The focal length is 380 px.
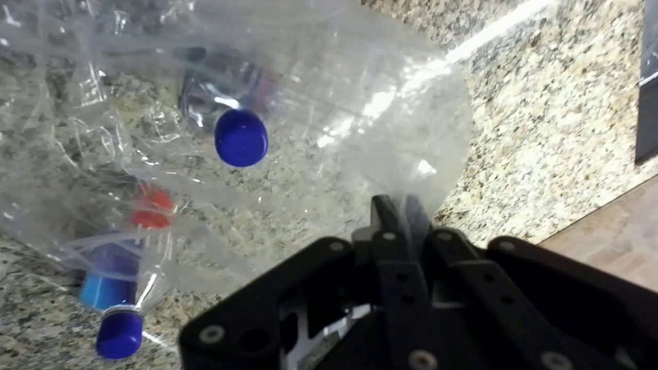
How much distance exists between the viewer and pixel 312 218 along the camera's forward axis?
1.666ft

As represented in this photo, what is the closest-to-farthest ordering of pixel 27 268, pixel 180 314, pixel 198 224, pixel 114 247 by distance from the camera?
1. pixel 27 268
2. pixel 114 247
3. pixel 198 224
4. pixel 180 314

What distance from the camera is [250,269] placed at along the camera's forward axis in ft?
1.738

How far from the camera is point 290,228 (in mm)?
506

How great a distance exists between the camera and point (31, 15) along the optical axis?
0.968ft

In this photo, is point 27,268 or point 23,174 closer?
point 27,268

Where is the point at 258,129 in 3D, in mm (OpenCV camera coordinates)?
(-42, -32, 216)

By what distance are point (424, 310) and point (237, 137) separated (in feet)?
0.510

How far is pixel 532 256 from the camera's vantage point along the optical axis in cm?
11.6

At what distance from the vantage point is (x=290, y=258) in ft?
0.379

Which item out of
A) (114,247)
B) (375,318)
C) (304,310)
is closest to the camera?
(375,318)

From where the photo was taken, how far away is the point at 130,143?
14.82 inches

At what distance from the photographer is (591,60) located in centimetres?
48.5

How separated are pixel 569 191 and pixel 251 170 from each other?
0.536 metres

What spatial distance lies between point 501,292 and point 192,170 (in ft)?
1.240

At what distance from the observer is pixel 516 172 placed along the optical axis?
1.865ft

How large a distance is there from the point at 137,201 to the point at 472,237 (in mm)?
505

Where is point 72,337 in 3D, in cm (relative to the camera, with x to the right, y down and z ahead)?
(-24.4, 14.4, 35.6)

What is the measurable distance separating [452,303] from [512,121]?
0.472 m

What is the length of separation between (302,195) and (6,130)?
0.970ft

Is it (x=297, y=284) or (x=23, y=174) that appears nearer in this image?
(x=297, y=284)

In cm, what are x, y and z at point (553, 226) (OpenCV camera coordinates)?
(40.4, 7.4, 68.6)

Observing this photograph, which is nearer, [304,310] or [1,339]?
[304,310]
